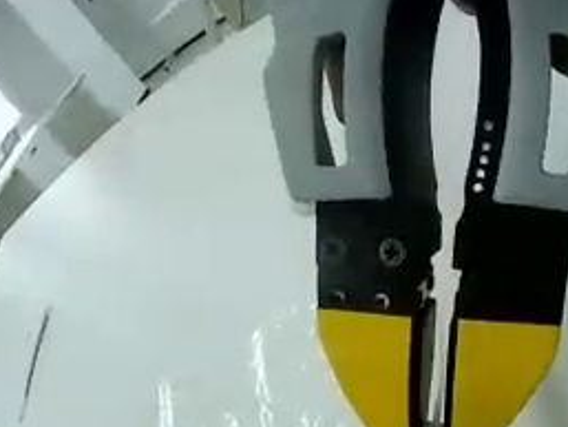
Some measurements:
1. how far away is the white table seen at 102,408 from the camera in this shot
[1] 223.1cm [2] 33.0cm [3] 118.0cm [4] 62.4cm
[2] 33.0cm
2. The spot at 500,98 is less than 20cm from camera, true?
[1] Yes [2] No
[1] Yes
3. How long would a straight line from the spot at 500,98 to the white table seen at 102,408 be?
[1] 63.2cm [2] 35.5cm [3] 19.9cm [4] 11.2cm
[2] 35.5cm
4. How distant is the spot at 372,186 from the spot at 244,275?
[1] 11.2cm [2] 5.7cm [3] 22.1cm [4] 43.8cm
[3] 22.1cm
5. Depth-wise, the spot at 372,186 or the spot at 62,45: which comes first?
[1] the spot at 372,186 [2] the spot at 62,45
[1] the spot at 372,186
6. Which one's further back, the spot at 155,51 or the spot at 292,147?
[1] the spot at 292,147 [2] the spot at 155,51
[2] the spot at 155,51
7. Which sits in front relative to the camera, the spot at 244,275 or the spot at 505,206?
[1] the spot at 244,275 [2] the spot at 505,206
[2] the spot at 505,206
